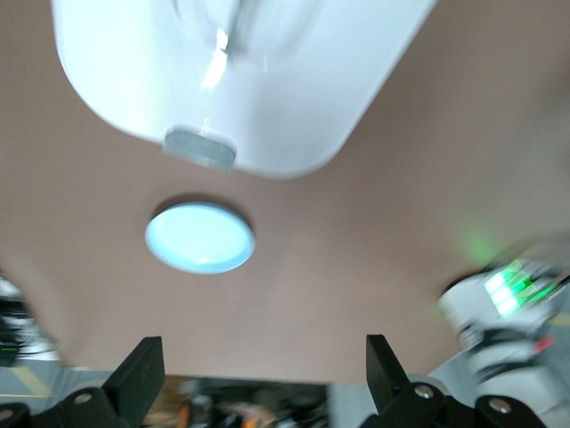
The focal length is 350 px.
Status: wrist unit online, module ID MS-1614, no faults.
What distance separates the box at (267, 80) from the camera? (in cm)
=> roughly 27.9 centimetres
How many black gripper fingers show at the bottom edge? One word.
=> Two
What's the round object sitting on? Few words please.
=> On the brownish tabletop
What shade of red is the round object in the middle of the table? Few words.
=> Not red, it's pale blue
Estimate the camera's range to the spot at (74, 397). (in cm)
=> roughly 10.3 centimetres
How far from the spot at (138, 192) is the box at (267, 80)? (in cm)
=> roughly 37.2 centimetres
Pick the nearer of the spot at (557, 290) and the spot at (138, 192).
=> the spot at (138, 192)
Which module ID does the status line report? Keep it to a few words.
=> MS-1614
